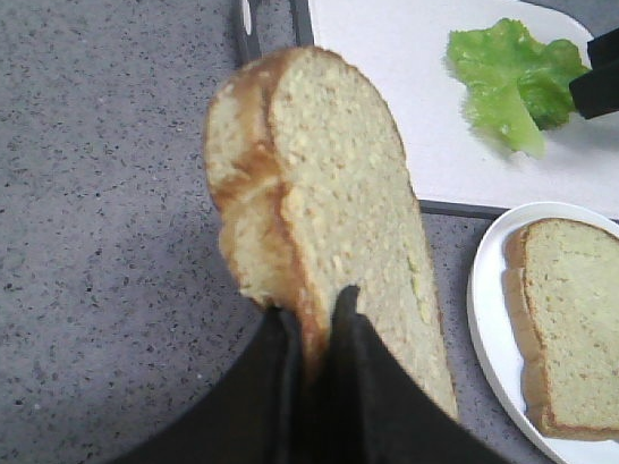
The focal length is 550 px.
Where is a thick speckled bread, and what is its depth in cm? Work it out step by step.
Pixel: (601, 378)
Endpoints: (573, 220), (612, 438)
Apparent span = √((612 − 573)² + (438 − 220)²) = 221 px
True span ≈ 14.0 cm
Depth = focal length × true span / apparent span = 550 × 14.0 / 221 = 34.8 cm
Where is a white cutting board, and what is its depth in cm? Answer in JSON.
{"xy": [390, 26], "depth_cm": 44.7}
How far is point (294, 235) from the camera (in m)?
0.115
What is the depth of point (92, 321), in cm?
26.0
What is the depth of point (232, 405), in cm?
8.0
